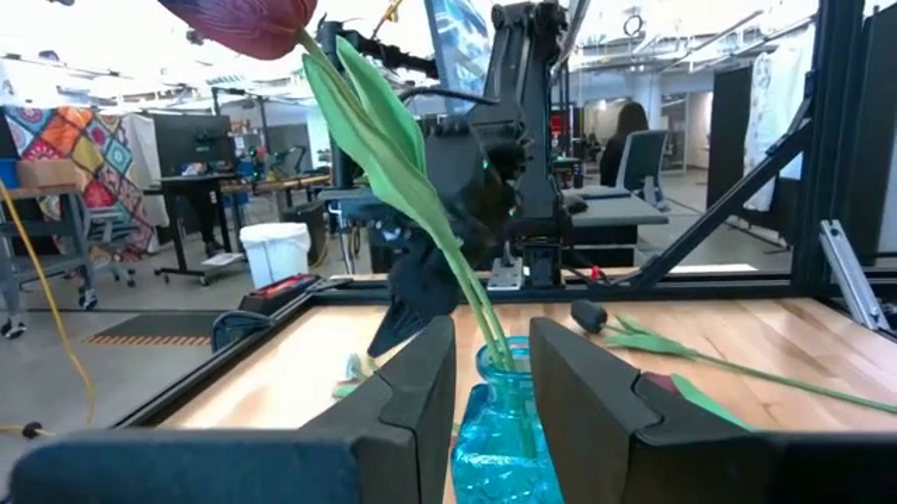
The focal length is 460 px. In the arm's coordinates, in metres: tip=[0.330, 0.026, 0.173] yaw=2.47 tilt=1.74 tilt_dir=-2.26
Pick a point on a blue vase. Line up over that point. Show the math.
Blue vase: pixel (499, 419)
Where the gripper would land: below the image
Offset right in the image ≈ 0.009 m
Offset up in the image ≈ 0.100 m
Image right, in the arm's axes = (cos(yaw), sin(yaw)) = (cos(2.47), sin(2.47)) = (-0.783, 0.622)
Image up, in the arm's axes = (-sin(yaw), cos(yaw)) = (-0.622, -0.783)
Move = offset right × image right + offset up × image up = 0.009 × (-0.783, 0.622) + 0.100 × (-0.622, -0.783) = (-0.069, -0.073) m
Goal = tip + move = (0.330, 0.026) + (-0.069, -0.073) = (0.261, -0.047) m
Length of the move = √((-0.069)² + (-0.073)²) = 0.100 m
Lined up before moving (within 0.02 m)? 0.100 ≥ 0.02, so no
